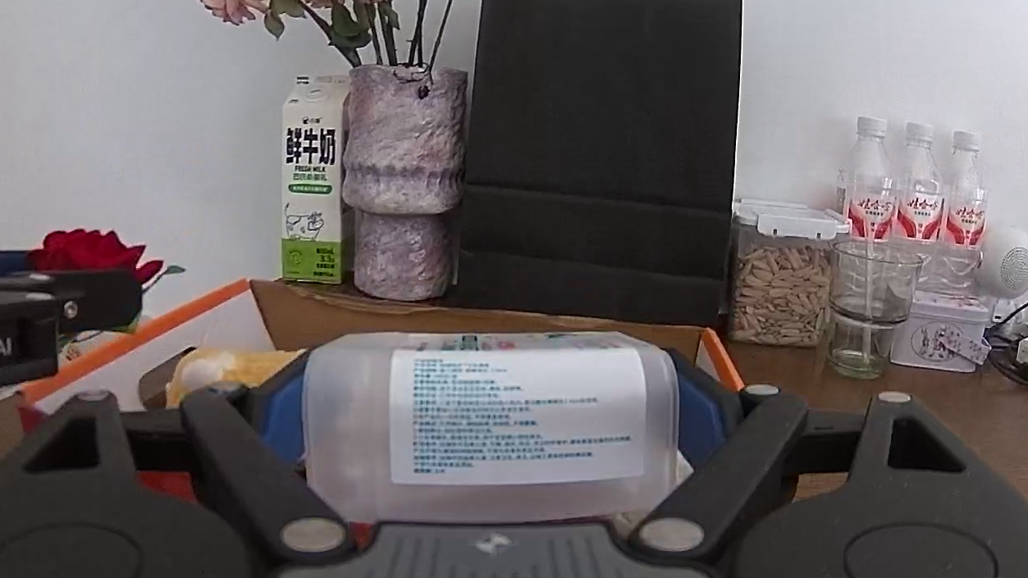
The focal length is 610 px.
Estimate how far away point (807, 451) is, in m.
0.082
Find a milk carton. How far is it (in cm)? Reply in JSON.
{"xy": [313, 254], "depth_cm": 66.7}
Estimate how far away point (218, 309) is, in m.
0.380
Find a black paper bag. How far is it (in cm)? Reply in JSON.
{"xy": [605, 98], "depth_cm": 54.6}
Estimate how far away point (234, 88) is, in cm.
78.4
